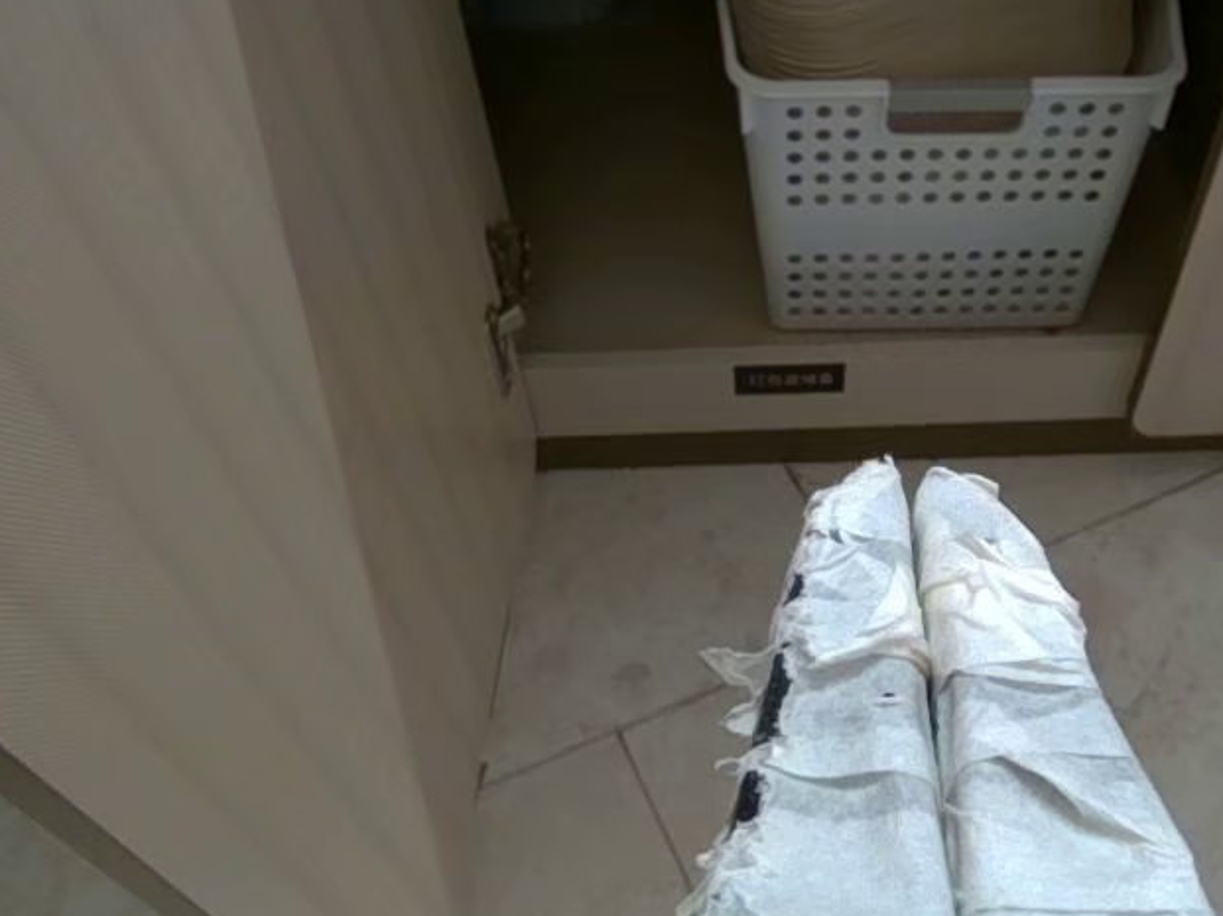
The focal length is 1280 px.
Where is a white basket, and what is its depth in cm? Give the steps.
Location: (934, 190)
Edges: (749, 179), (1168, 107)
Apparent span = √((1168 - 749)² + (179 - 107)²) = 425 px
True span ≈ 24.7 cm
Distance from the camera = focal length × true span / apparent span = 1280 × 24.7 / 425 = 74.4 cm
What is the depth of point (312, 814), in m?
0.475
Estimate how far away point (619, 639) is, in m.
0.848
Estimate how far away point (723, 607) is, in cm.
86.1
